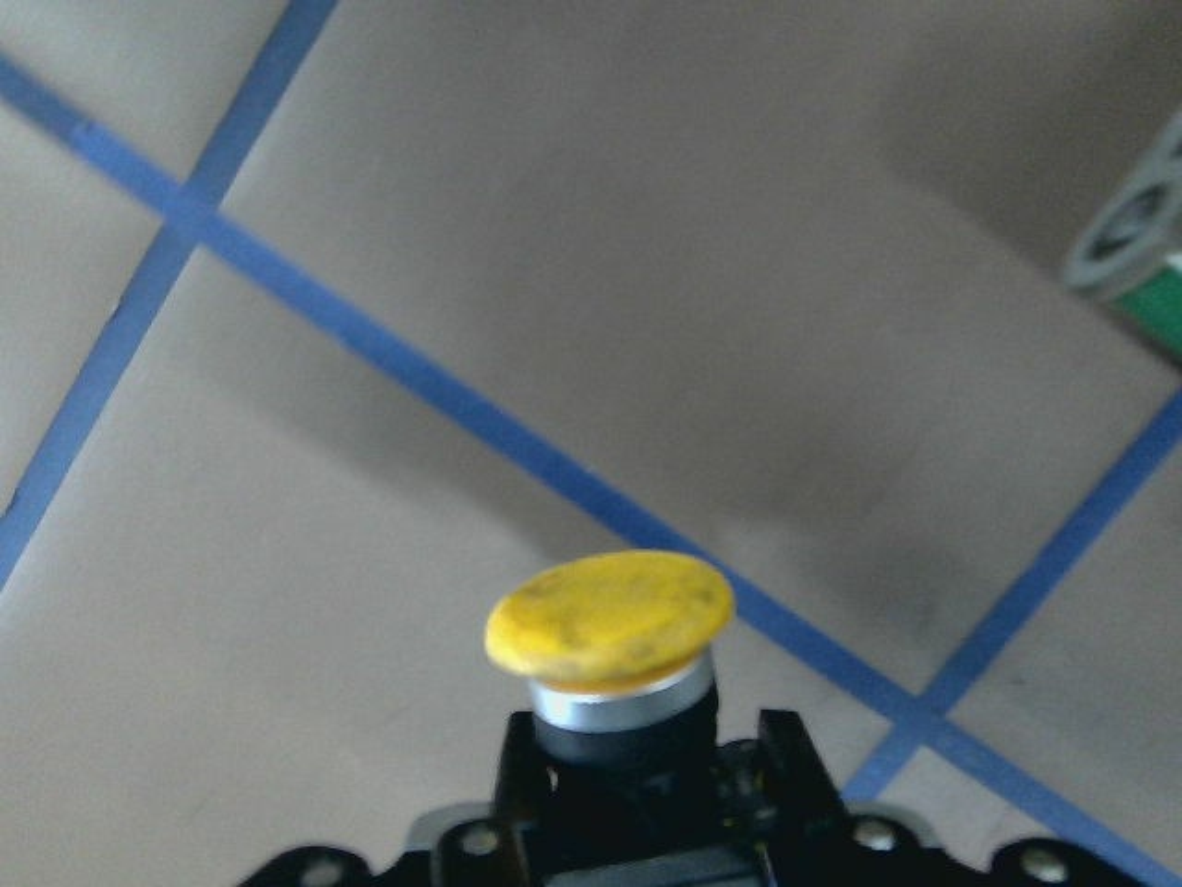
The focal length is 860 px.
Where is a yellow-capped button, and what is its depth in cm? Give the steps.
Pixel: (604, 623)
Edges: (488, 621), (726, 621)
Apparent span = 726 - 488 = 238 px
Actual span ~ 4.1 cm
Distance = focal length * actual span / apparent span = 860 * 4.1 / 238 = 14.8 cm
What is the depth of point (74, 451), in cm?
22.7
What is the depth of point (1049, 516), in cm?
21.8
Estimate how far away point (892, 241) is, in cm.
20.8
